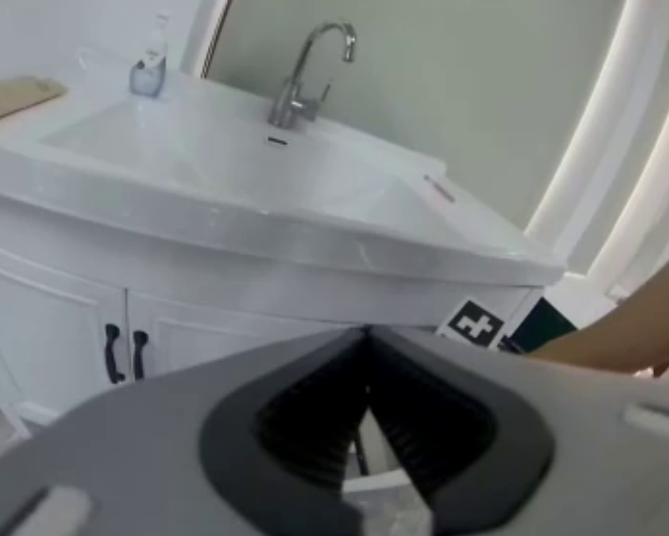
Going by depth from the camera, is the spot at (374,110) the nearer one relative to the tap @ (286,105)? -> no
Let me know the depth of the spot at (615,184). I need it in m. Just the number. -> 1.305
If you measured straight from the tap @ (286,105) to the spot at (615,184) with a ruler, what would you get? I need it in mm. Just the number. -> 2019
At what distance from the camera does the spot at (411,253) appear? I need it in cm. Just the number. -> 31.3
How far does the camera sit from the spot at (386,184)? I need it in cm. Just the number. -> 66.8
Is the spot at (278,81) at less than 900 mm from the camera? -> yes
